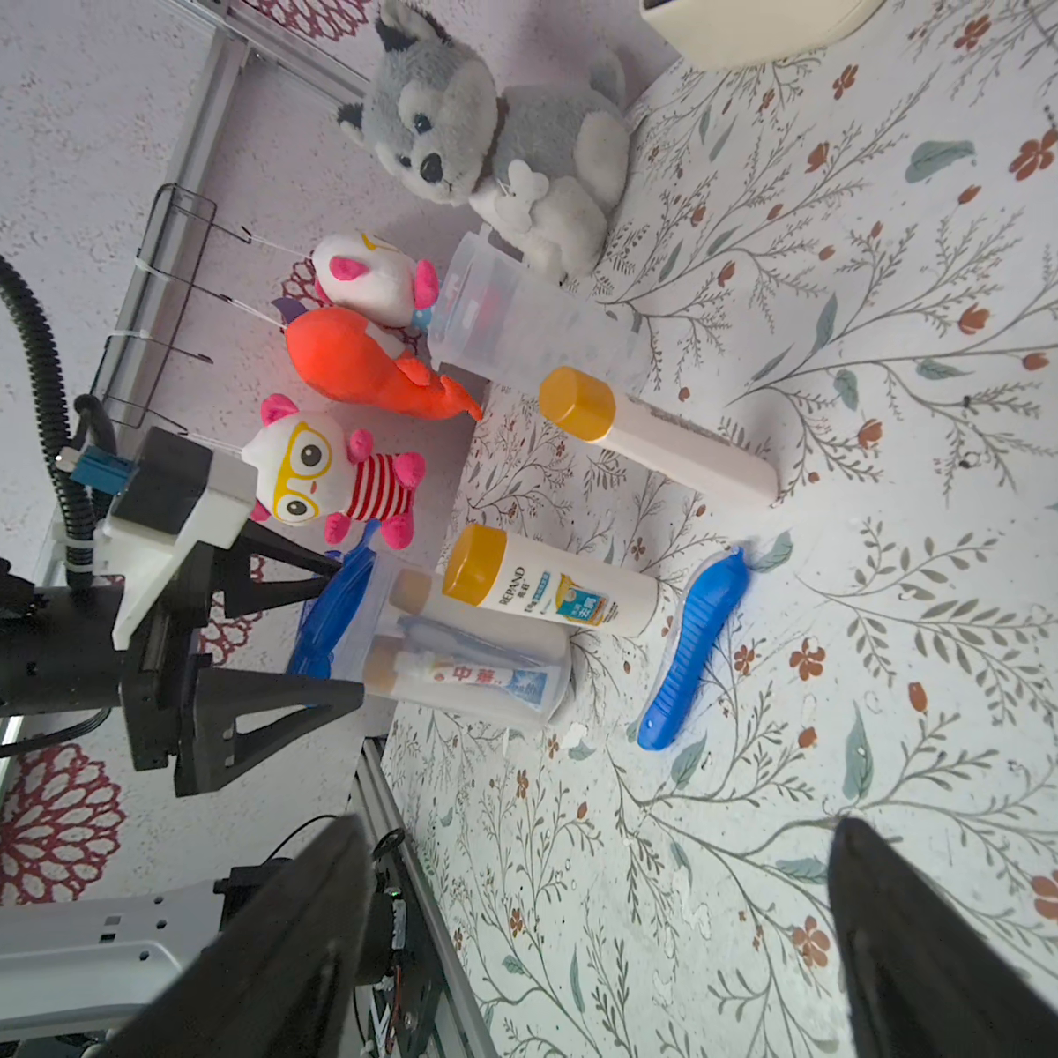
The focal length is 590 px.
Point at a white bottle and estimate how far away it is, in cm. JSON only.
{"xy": [602, 416], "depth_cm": 23.7}
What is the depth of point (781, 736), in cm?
25.5
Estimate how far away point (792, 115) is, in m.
0.362
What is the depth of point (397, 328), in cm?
71.0
